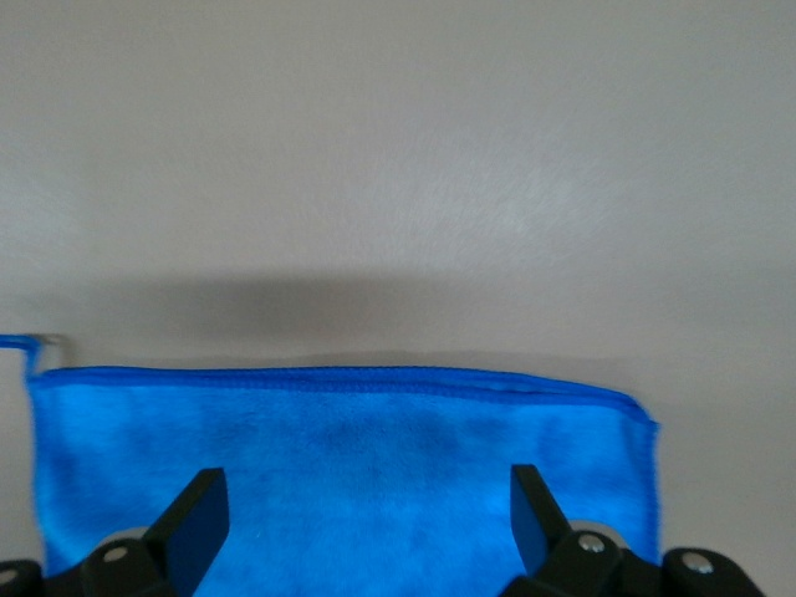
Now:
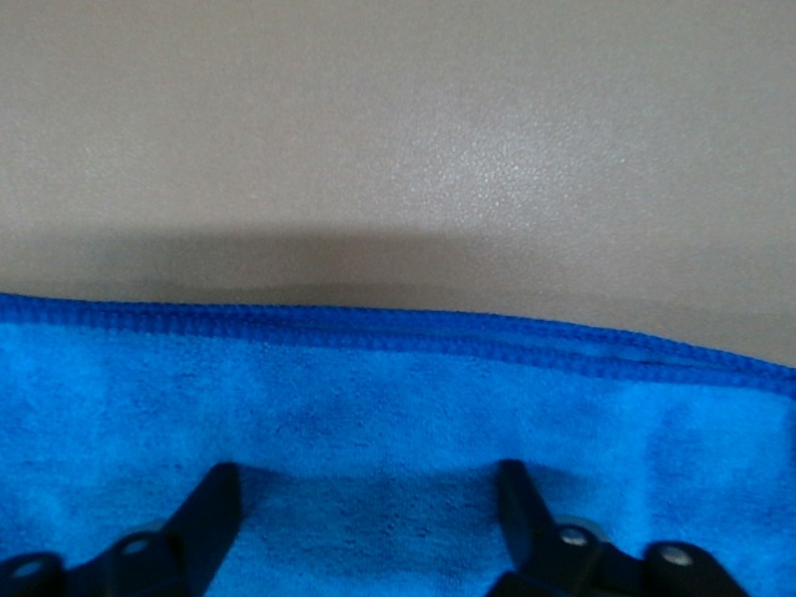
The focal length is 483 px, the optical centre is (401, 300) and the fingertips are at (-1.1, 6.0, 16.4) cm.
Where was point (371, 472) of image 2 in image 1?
[366, 468]
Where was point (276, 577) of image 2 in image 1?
[309, 541]
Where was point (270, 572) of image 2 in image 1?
[305, 538]
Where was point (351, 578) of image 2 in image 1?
[356, 539]
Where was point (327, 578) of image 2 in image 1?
[341, 539]
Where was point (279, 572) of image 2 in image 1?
[310, 537]
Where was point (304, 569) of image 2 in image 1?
[326, 534]
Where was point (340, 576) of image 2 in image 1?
[349, 537]
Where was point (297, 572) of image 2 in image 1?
[322, 536]
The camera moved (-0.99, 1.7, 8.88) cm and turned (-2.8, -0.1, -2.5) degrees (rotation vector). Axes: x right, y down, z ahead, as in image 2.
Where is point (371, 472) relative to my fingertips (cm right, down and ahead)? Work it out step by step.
In image 1: (366, 468)
Lens distortion: small
Corrected for the turn = (366, 468) rotated by (2.8, 0.1, 2.5) degrees = (361, 440)
Parallax in y = 440 - 472 = -32 px
Pixels from centre = 440 - 300 = 140 px
Depth = (focal length × move down - pixels from centre × move ahead) / parallax = (483 × 1.7 - 140 × 8.88) / (-32) = (821.1 - 1243.2) / (-32) = -422.1 / (-32) = 13.2 cm
Right of the camera = (x - centre x) × depth / focal length = (371 - 401) × 13.2 / 483 = -0.8 cm
Down from the camera = (y - centre y) × depth / focal length = (472 - 300) × 13.2 / 483 = 4.7 cm
Offset = (right, down, depth) - fingertips = (-0.8, 4.7, 13.2) - (-1.1, 6.0, 16.4) = (0.3, -1.3, -3.2) cm
Would the fingertips close on that exact spot? maybe
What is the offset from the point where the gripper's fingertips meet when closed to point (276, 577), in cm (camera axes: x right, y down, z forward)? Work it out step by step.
In image 1: (309, 541)
Lens distortion: small
Corrected for the turn = (309, 541) rotated by (2.8, 0.1, 2.5) degrees = (302, 508)
Parallax in y = 508 - 577 = -69 px
Pixels from centre = 508 - 300 = 208 px
Depth = (focal length × move down - pixels from centre × move ahead) / parallax = (483 × 1.7 - 208 × 8.88) / (-69) = (821.1 - 1847.04) / (-69) = -1025.94 / (-69) = 14.9 cm
Right of the camera ≈ -3.9 cm
Down from the camera ≈ 8.7 cm
Offset = (right, down, depth) - fingertips = (-3.9, 8.7, 14.9) - (-1.1, 6.0, 16.4) = (-2.8, 2.7, -1.5) cm
Would the fingertips close on that exact spot? no
